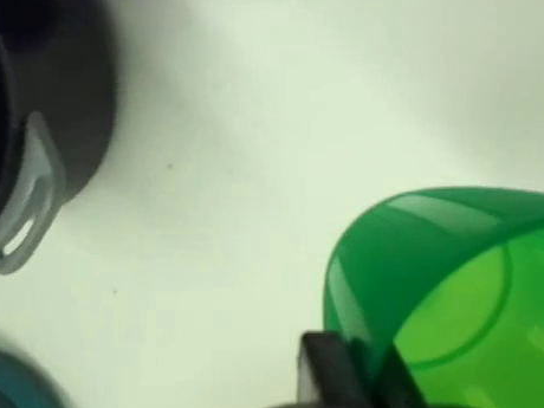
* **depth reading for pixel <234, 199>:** 35.6 cm
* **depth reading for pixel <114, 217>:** 37.7 cm
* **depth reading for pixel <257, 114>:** 34.3 cm
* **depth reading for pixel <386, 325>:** 15.5 cm
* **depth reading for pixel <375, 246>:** 18.7 cm
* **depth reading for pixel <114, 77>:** 36.0 cm
